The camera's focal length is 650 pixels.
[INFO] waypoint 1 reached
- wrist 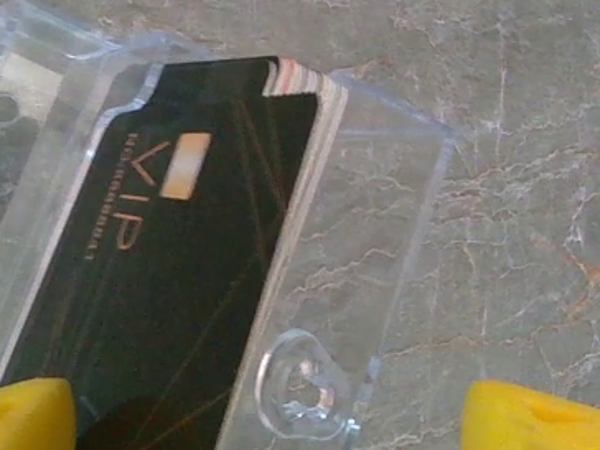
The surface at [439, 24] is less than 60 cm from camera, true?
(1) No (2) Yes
2
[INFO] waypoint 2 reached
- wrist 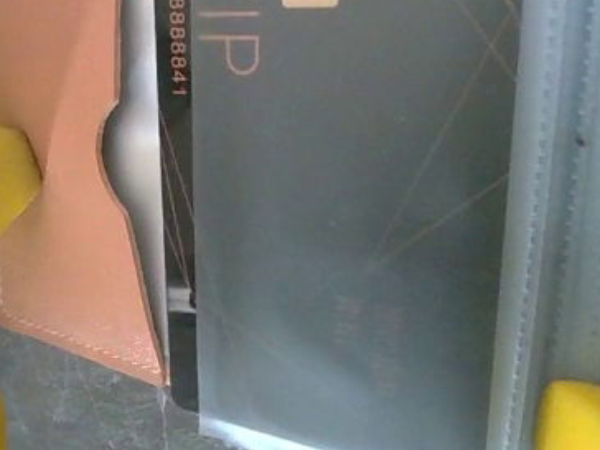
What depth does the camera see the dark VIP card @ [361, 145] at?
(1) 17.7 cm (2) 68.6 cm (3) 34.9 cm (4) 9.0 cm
4
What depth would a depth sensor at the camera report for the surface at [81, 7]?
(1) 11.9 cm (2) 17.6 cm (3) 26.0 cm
1
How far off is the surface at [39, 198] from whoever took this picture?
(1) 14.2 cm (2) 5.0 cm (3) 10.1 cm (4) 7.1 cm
1
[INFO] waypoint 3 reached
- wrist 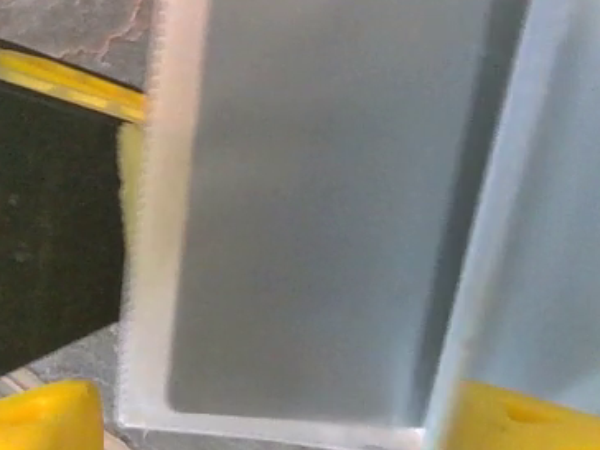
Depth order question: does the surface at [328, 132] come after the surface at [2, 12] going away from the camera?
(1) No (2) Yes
1
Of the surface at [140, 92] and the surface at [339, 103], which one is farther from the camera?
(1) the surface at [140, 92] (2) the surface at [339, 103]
1
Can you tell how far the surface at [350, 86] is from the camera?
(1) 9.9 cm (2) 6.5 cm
1
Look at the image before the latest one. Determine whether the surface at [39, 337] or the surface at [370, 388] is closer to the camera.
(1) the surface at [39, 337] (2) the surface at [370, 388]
2
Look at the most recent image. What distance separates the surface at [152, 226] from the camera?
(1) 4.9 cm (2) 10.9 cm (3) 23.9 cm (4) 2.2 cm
2
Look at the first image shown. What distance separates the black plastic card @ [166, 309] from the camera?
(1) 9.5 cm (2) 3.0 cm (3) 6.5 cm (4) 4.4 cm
1
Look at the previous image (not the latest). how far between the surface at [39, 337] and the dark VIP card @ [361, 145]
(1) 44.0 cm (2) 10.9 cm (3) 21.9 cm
2
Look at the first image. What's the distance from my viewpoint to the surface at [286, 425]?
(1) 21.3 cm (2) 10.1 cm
1
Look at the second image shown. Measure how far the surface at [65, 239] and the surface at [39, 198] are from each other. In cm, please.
1.1 cm
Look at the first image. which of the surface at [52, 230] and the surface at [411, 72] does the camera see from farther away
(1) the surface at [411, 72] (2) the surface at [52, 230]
1
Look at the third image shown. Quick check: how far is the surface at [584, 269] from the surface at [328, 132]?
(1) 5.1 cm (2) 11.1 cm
1
